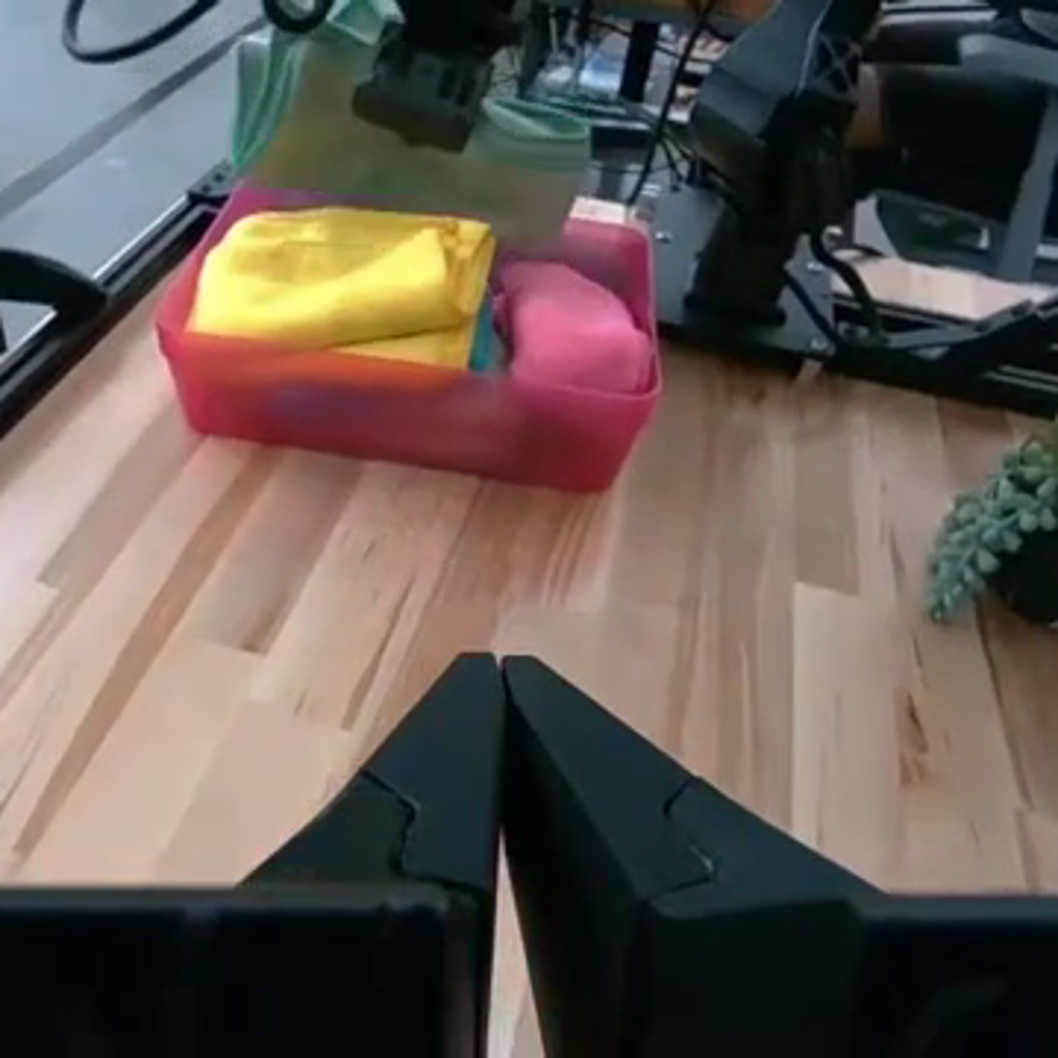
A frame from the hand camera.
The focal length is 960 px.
### To move the yellow towel near x=357, y=280 toward the frame edge it is already nearest, should the wrist yaw left or right?
Options: left | right
right

### If the camera pans right, does the yellow towel near x=357, y=280 leave the frame later or earlier than whatever is at the centre right now?
Options: earlier | later
earlier

